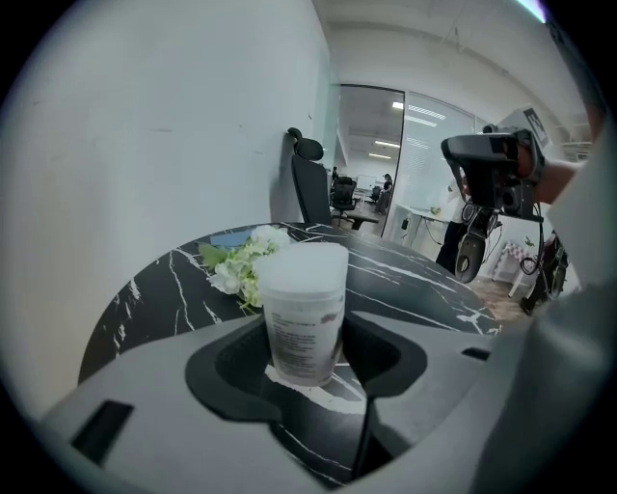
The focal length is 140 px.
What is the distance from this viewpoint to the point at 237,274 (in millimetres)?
191

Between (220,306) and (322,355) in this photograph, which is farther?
(220,306)

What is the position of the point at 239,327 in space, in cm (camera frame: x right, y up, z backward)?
(-3.5, -4.3, -6.6)

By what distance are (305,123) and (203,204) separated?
3.198ft

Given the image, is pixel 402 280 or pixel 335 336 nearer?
pixel 335 336

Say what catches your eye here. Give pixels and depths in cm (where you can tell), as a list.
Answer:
- lid (301, 262)
- cotton swab container (304, 314): 6.2 cm

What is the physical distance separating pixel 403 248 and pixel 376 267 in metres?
0.215

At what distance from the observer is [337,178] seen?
3232 mm

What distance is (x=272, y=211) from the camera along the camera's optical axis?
79.2cm

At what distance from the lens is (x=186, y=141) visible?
0.257 m

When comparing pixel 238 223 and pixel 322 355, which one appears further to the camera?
pixel 238 223

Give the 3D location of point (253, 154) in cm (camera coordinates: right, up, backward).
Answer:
(-22.2, 36.8, -51.9)

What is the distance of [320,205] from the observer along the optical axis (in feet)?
3.006

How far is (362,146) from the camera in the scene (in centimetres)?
326.8

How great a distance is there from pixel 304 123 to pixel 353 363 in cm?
124.7

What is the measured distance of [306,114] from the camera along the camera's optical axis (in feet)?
2.835

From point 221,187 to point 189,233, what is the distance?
0.589 ft

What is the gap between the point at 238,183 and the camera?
0.492 metres
